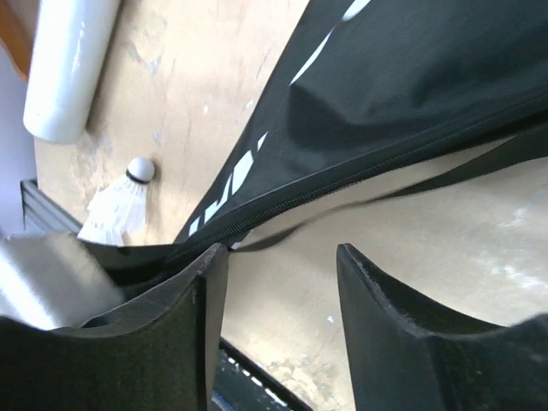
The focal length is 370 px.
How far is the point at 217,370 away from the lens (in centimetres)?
40.0

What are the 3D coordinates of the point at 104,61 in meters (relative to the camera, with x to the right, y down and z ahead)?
(-0.192, -0.164, 0.428)

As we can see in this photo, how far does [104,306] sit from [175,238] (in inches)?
11.78

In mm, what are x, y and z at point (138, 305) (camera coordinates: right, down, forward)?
(-31, 23, 86)

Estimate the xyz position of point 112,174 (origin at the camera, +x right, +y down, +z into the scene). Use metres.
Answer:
(-0.201, -0.039, 0.470)

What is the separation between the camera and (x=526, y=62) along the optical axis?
0.157m

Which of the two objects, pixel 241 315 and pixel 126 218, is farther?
pixel 126 218

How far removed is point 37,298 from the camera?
0.098m

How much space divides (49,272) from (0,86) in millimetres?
652

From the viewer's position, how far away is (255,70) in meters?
0.292

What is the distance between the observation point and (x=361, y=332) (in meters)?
0.098

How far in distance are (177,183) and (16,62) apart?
0.309 metres

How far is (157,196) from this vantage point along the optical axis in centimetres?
41.6

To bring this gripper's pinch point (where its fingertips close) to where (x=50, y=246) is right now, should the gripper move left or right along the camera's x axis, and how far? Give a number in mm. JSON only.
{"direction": "left", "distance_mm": 71}

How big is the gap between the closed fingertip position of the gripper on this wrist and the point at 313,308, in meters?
0.169

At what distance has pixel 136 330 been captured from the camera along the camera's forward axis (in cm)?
6.5

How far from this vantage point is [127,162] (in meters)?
0.442

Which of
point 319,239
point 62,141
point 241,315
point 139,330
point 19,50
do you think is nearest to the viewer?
point 139,330

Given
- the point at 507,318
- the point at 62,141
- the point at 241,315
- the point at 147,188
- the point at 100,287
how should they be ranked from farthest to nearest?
the point at 62,141
the point at 147,188
the point at 241,315
the point at 507,318
the point at 100,287

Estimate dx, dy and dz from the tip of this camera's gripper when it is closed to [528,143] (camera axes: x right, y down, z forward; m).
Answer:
(0.123, -0.049, 0.030)

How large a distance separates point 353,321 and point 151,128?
344mm

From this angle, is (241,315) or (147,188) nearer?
(241,315)

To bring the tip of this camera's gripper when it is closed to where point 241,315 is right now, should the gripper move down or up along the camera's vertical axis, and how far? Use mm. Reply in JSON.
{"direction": "down", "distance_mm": 90}

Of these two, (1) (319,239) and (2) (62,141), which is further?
(2) (62,141)

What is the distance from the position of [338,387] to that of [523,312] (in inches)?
6.29

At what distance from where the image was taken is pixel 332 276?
284 mm
